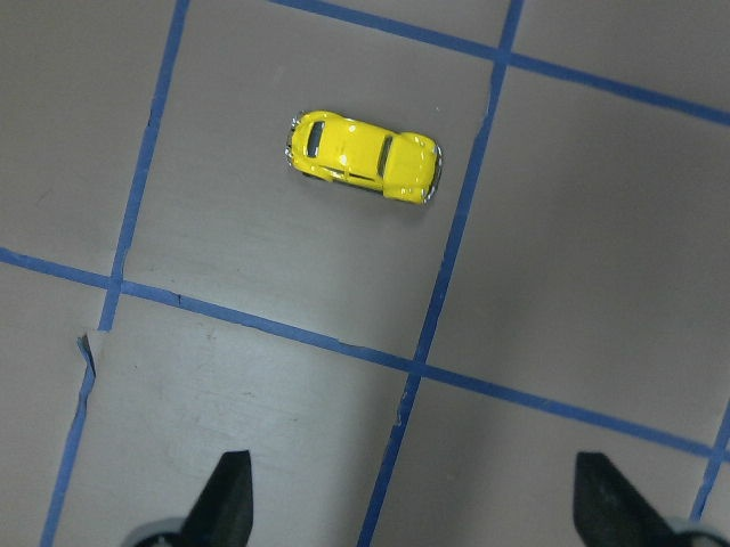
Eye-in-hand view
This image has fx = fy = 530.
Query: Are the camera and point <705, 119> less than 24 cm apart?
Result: No
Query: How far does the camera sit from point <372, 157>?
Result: In this image, the depth of point <372, 157> is roughly 37.1 cm.
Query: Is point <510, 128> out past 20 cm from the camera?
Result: Yes
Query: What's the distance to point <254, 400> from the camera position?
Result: The estimated depth of point <254, 400> from the camera is 41.1 cm.
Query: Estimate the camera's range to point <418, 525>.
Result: The scene depth at point <418, 525> is 41.5 cm.
